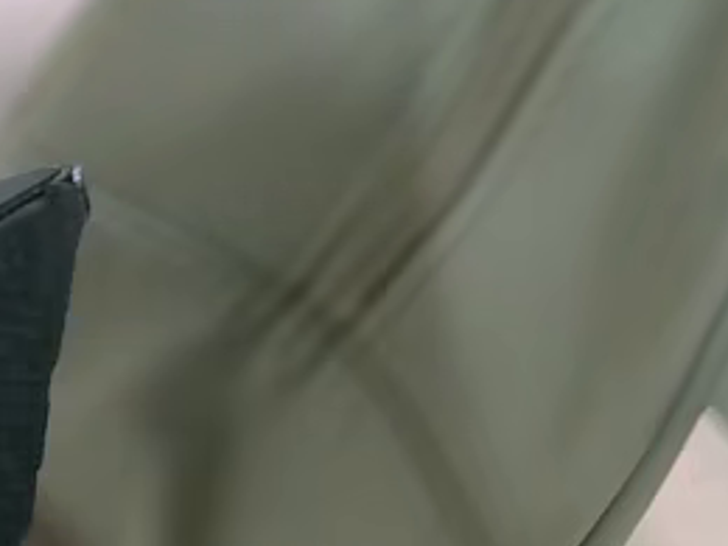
please estimate depth for the point at 474,191
Options: 0.123 metres | 0.227 metres
0.123 metres
For this image, determine the depth of the point at 609,15.
Options: 0.116 metres | 0.210 metres
0.116 metres
Depth reading at the point at 505,138?
Options: 0.248 metres | 0.121 metres | 0.029 metres | 0.059 metres
0.121 metres
How far do you reckon the point at 474,191 is from the point at 592,121?
Options: 0.112 metres | 0.029 metres | 0.015 metres | 0.057 metres
0.015 metres
Estimate, in the real 3D scene, the distance from the point at 401,12 to the point at 609,15.
Options: 0.024 metres | 0.046 metres
0.024 metres
Range to the point at 401,12?
Options: 0.125 metres | 0.064 metres | 0.017 metres | 0.033 metres
0.125 metres
how far away is the point at 455,116 from the camera in this shot
Options: 0.218 metres | 0.681 metres | 0.124 metres | 0.385 metres
0.124 metres
